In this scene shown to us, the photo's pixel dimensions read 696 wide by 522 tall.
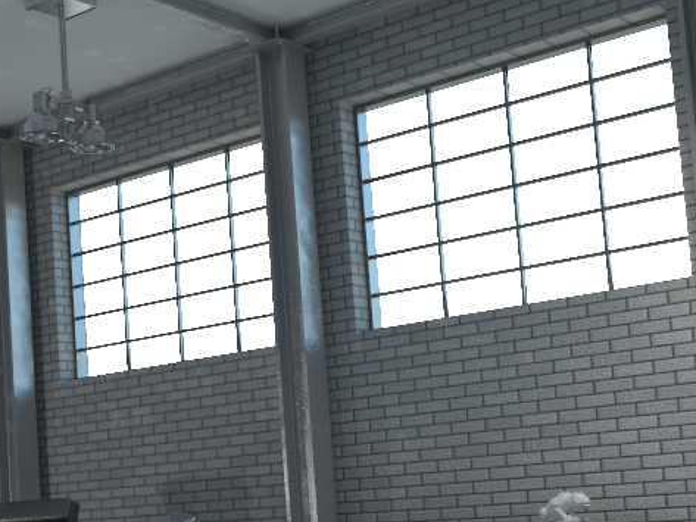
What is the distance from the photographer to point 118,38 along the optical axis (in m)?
8.49

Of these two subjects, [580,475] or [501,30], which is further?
[501,30]

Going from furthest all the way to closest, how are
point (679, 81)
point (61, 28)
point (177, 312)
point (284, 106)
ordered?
1. point (177, 312)
2. point (284, 106)
3. point (61, 28)
4. point (679, 81)

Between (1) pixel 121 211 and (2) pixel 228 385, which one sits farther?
(1) pixel 121 211

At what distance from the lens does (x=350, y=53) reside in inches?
334

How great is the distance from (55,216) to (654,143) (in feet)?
15.8

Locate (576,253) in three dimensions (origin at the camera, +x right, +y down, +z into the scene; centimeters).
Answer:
(131, -4, 760)

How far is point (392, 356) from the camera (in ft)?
26.4

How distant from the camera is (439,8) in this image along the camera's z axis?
811 cm

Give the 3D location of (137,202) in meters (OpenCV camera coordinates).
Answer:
(-1.58, -0.44, 9.80)

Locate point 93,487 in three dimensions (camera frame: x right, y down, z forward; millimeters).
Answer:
(-1888, 1677, 9523)

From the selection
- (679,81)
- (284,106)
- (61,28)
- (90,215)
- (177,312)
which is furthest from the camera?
(90,215)

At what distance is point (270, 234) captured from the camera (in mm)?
8343

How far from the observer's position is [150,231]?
969 cm

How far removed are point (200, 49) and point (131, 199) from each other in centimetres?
155

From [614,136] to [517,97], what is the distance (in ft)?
2.29

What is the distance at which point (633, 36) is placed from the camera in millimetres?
7538

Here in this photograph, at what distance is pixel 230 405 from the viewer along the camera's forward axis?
28.9 ft

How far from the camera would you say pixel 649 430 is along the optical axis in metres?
7.00

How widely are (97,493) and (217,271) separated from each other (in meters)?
1.89

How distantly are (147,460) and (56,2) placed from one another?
3311 millimetres

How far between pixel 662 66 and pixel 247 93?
9.46 feet

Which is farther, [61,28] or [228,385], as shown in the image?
[228,385]
